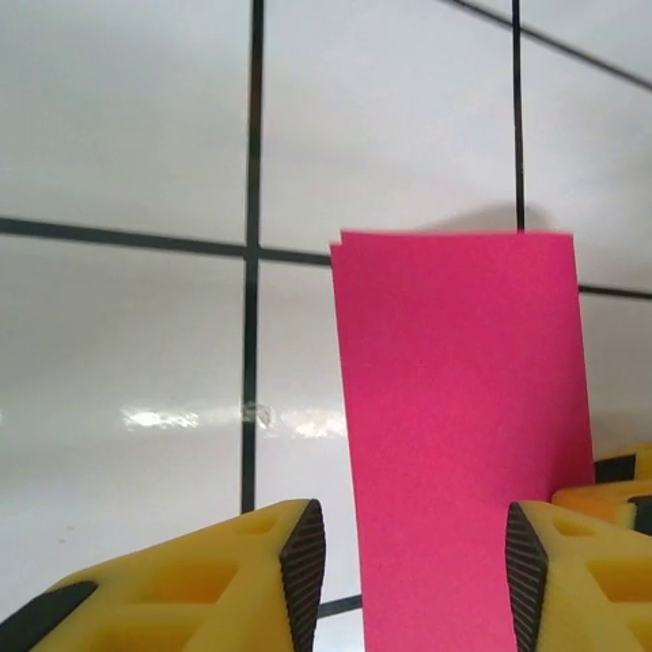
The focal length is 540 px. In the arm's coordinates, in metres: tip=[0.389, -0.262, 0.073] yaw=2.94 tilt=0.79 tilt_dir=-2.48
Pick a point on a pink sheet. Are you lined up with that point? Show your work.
Pink sheet: pixel (462, 366)
Spot straight below the gripper: (284, 473)
Error right in the picture ≈ 0.058 m
Error up in the picture ≈ 0.030 m
Picture right, in the arm's axes = (cos(yaw), sin(yaw)) = (cos(2.94), sin(2.94)) = (-0.980, 0.200)
Picture up, in the arm's axes = (-sin(yaw), cos(yaw)) = (-0.200, -0.980)
Move = error right × picture right + error up × picture up = 0.058 × (-0.980, 0.200) + 0.030 × (-0.200, -0.980) = (-0.063, -0.018) m
New position = tip + move = (0.389, -0.262) + (-0.063, -0.018) = (0.326, -0.280) m
Distance to move = √((-0.063)² + (-0.018)²) = 0.066 m
Lined up (within 0.02 m)? 0.066 ≥ 0.02, so no
